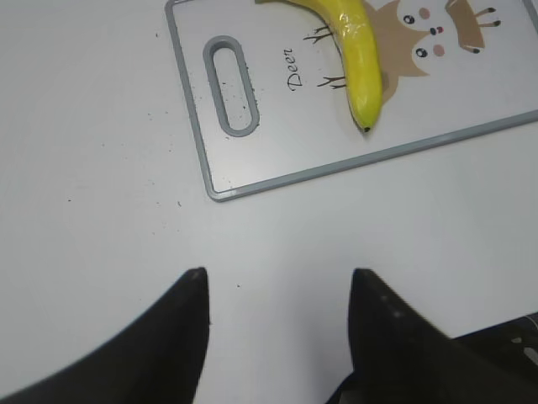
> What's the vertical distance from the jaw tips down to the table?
262 mm.
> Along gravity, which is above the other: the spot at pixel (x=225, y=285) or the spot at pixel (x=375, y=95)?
The spot at pixel (x=375, y=95).
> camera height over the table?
386 mm.
